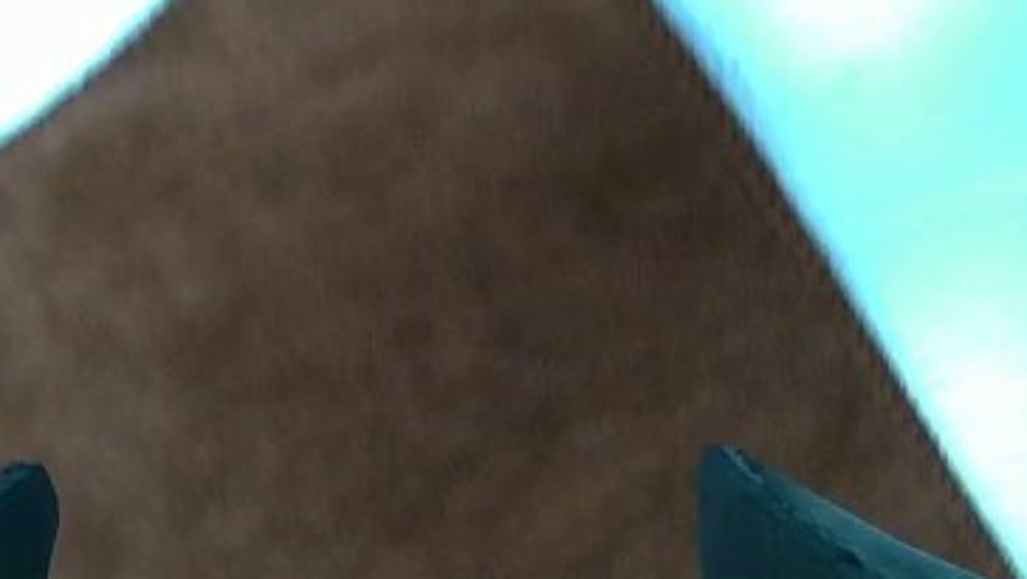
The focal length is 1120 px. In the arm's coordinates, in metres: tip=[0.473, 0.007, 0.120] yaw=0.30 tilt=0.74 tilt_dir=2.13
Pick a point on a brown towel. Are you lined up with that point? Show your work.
Brown towel: at (368, 303)
Where the gripper would land if it went straight down: (481, 364)
Offset right in the image ≈ -0.024 m
Offset up in the image ≈ 0.013 m
Image right, in the arm's axes = (cos(yaw), sin(yaw)) = (cos(0.30), sin(0.30)) = (0.955, 0.296)
Image up, in the arm's axes = (-sin(yaw), cos(yaw)) = (-0.296, 0.955)
Move = offset right × image right + offset up × image up = -0.024 × (0.955, 0.296) + 0.013 × (-0.296, 0.955) = (-0.027, 0.005) m
Target = tip + move = (0.473, 0.007) + (-0.027, 0.005) = (0.446, 0.012) m
Distance to move = √((-0.027)² + 0.005²) = 0.027 m
Lined up (within 0.02 m)? 0.027 ≥ 0.02, so no
